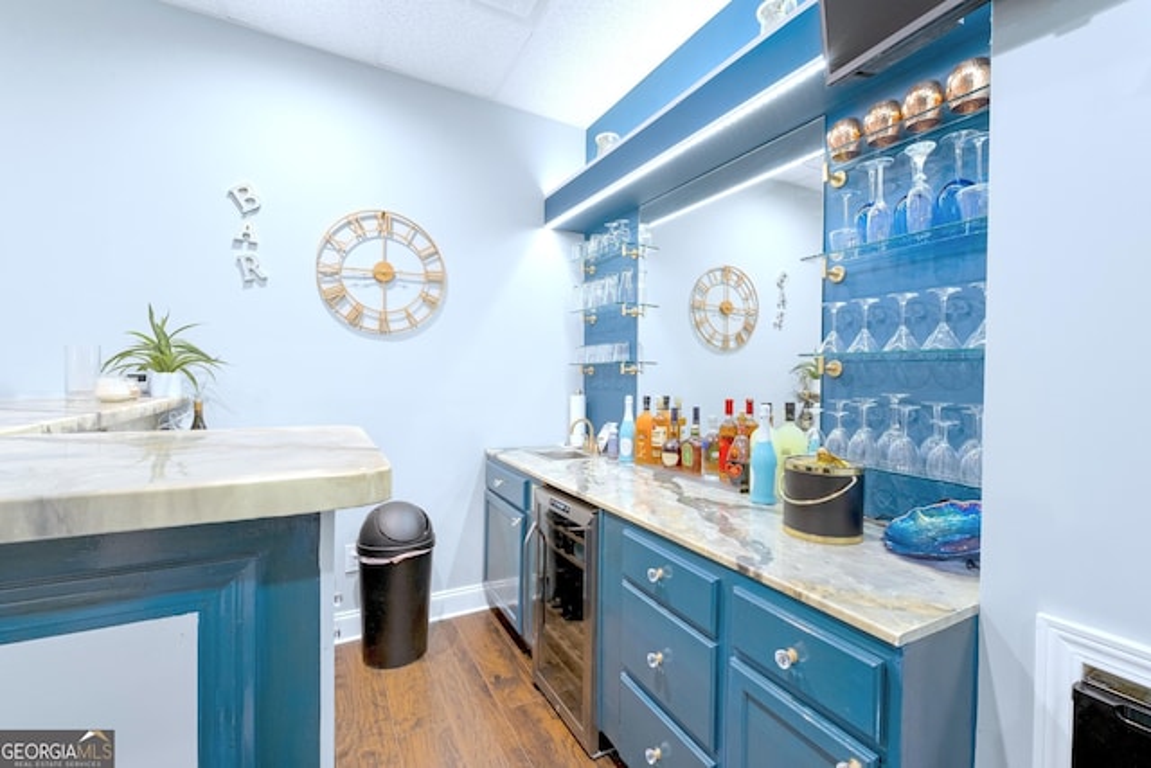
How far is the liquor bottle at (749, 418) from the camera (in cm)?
197.4
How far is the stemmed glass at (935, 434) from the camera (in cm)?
135.2
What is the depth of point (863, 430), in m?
1.517
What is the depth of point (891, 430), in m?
1.451
